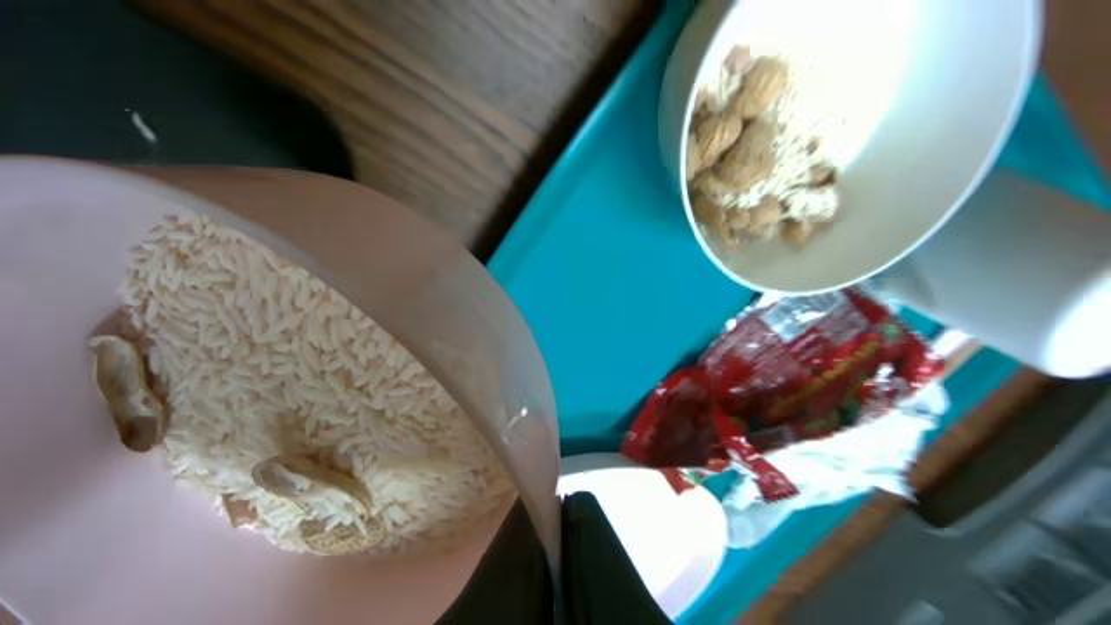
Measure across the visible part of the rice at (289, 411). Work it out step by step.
Physical size ≈ 8.8 cm
Edge pixels: (125, 278), (453, 544)
Size in the image = √((453 − 125)² + (544 − 278)²) = 422 px
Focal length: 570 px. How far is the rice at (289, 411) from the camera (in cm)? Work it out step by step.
Depth = focal length × physical size ÷ size in the image = 570 × 8.8 ÷ 422 = 11.9 cm
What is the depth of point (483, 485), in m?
0.123
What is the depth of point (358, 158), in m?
0.188
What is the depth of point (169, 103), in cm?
16.3
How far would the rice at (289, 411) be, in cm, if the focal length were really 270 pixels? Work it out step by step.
Depth = focal length × physical size ÷ size in the image = 270 × 8.8 ÷ 422 = 5.6 cm
